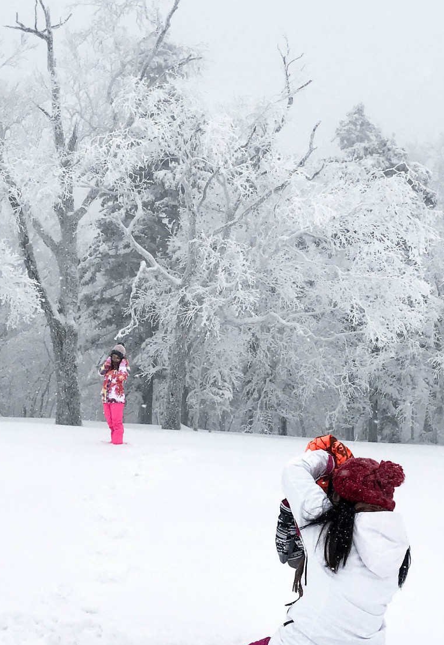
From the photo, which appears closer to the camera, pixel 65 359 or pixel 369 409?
pixel 65 359

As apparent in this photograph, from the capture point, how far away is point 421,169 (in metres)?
23.8

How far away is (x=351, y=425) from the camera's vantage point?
28.6 m

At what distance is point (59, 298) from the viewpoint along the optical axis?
1818 cm

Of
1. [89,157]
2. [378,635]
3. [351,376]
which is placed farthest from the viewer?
[351,376]

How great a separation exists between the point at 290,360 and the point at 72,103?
11.2 metres

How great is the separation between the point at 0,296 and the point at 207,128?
7752 millimetres

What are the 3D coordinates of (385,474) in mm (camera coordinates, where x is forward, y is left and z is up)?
(3672, -833, -773)

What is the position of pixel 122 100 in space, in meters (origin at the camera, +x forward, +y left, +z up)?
(16.99, 2.41, 5.36)

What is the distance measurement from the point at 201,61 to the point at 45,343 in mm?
17990

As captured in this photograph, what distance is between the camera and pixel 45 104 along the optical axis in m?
17.8

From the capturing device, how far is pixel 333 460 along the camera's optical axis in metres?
4.05

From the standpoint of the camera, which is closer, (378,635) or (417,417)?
(378,635)

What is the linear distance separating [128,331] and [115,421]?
20.8ft

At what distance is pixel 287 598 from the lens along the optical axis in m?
5.46

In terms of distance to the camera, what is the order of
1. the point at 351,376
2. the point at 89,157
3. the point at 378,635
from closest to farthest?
the point at 378,635 → the point at 89,157 → the point at 351,376

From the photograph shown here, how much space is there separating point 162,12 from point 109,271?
1086 cm

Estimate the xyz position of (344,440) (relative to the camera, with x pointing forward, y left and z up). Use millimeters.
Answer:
(27051, -4598, -4441)

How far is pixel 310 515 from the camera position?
3757 mm

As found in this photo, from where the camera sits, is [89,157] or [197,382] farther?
[197,382]

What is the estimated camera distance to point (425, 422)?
103 ft

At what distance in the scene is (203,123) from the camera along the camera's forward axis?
17.6 metres

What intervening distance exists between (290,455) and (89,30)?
1183cm
